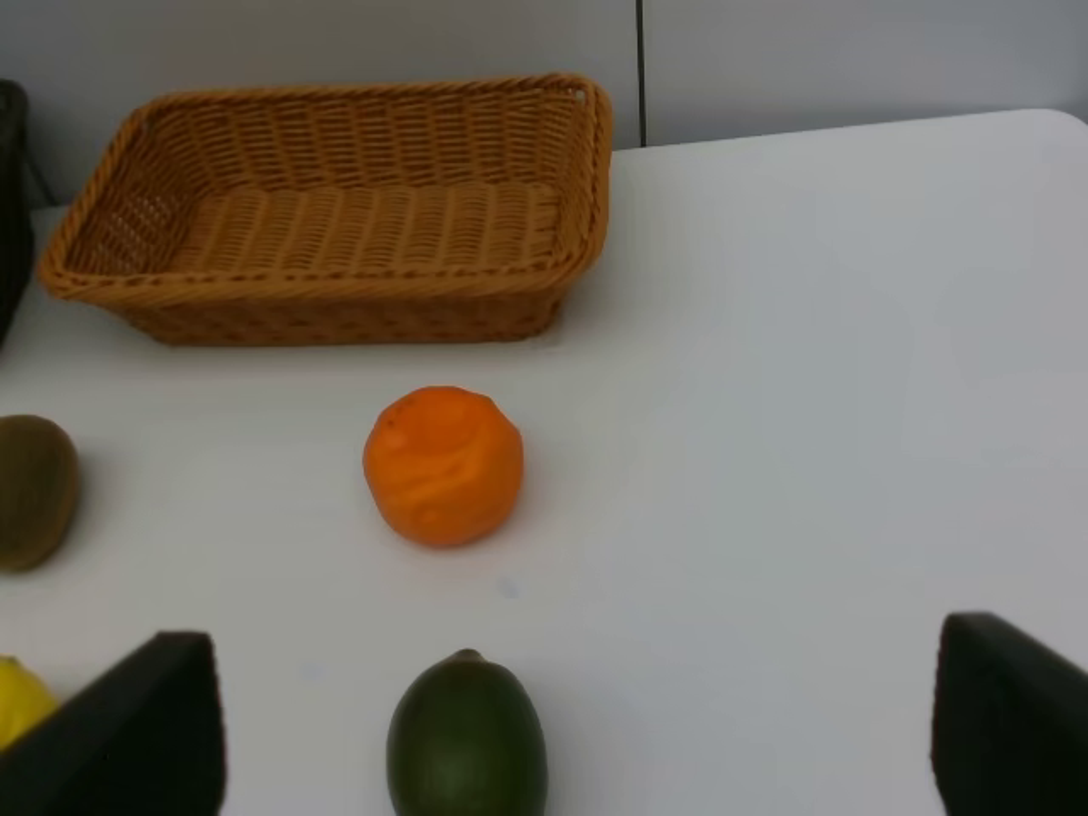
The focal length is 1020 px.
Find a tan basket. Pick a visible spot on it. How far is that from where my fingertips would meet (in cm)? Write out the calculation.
Where the fingertips would meet: at (580, 677), depth: about 12.0 cm
Tan basket: at (587, 189), depth: about 53.3 cm
Ahead = object depth - fingertip depth = 53.3 - 12.0 = 41.3 cm
Right of the fingertips: about 2.0 cm
Down from the fingertips: about -14.8 cm
Straight-line distance = sqrt(ahead^2 + right^2 + down^2) = sqrt(41.3^2 + 2.0^2 + (-14.8)^2) = 43.9 cm
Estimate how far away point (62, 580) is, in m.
0.474
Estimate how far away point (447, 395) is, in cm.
45.2
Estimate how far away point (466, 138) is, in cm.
64.3
